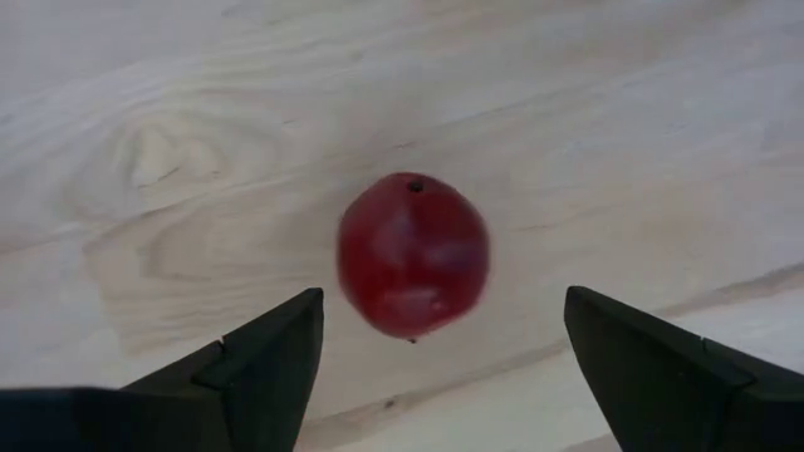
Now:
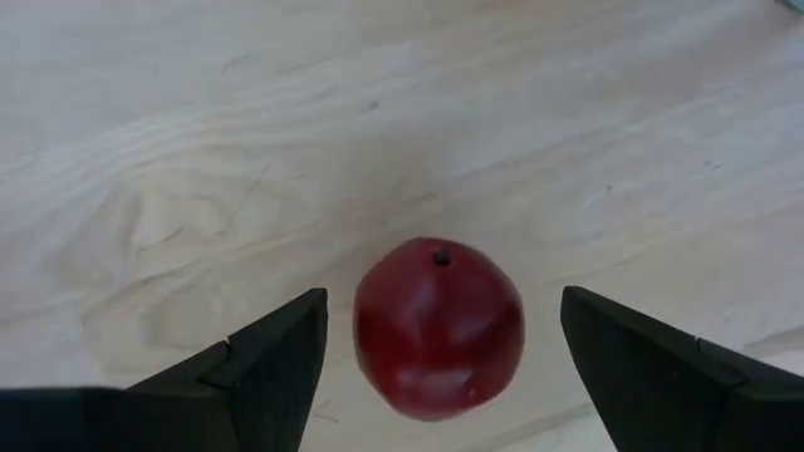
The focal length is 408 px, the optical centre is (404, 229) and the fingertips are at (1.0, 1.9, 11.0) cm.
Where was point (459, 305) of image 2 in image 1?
[430, 229]
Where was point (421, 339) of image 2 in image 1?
[395, 259]
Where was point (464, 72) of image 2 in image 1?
[444, 29]
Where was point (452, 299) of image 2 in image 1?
[425, 222]
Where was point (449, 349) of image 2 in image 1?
[420, 269]
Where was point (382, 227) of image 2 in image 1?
[366, 171]
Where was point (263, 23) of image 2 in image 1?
out of view
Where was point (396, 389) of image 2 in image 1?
[372, 305]
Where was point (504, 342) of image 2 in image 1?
[471, 265]
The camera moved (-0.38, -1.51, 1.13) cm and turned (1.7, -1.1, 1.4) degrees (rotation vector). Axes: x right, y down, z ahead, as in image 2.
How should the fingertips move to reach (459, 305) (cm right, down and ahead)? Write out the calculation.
In image 1: (430, 229)
Lens distortion: small
Without the rotation = (430, 229) rotated by (-1.7, 1.1, -1.4) degrees = (438, 240)
Parallax in y = 240 - 305 = -65 px
Pixels from centre = 240 - 229 = 11 px
Depth = (focal length × move down - pixels from centre × move ahead) / parallax = (408 × (-1.51) - 11 × 1.13) / (-65) = (-616.08 - 12.43) / (-65) = -628.51 / (-65) = 9.7 cm
Right of the camera = (x - centre x) × depth / focal length = (459 - 404) × 9.7 / 408 = 1.3 cm
Down from the camera = (y - centre y) × depth / focal length = (305 - 229) × 9.7 / 408 = 1.8 cm
Offset = (right, down, depth) - fingertips = (1.3, 1.8, 9.7) - (1.0, 1.9, 11.0) = (0.3, -0.1, -1.3) cm
Would the fingertips close on that exact spot? yes
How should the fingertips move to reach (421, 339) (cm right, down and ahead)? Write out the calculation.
In image 1: (395, 259)
Lens distortion: small
Without the rotation = (395, 259) rotated by (-1.7, 1.1, -1.4) degrees = (404, 271)
Parallax in y = 271 - 339 = -68 px
Pixels from centre = 271 - 229 = 42 px
Depth = (focal length × move down - pixels from centre × move ahead) / parallax = (408 × (-1.51) - 42 × 1.13) / (-68) = (-616.08 - 47.46) / (-68) = -663.54 / (-68) = 9.8 cm
Right of the camera = (x - centre x) × depth / focal length = (421 - 404) × 9.8 / 408 = 0.4 cm
Down from the camera = (y - centre y) × depth / focal length = (339 - 229) × 9.8 / 408 = 2.6 cm
Offset = (right, down, depth) - fingertips = (0.4, 2.6, 9.8) - (1.0, 1.9, 11.0) = (-0.6, 0.7, -1.2) cm
Would the fingertips close on that exact spot? yes
